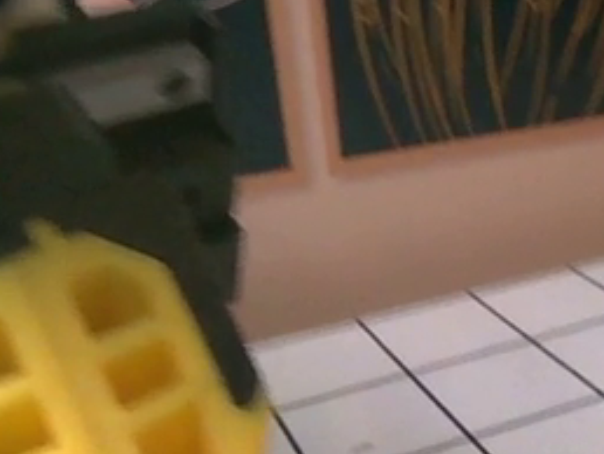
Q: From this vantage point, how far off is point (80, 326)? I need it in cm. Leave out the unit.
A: 14
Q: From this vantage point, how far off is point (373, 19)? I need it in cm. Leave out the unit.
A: 77
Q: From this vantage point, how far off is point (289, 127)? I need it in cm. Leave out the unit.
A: 77
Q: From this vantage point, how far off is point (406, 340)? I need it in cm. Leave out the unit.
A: 71
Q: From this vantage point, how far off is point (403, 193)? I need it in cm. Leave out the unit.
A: 81
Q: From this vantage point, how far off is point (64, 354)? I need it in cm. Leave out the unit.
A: 13
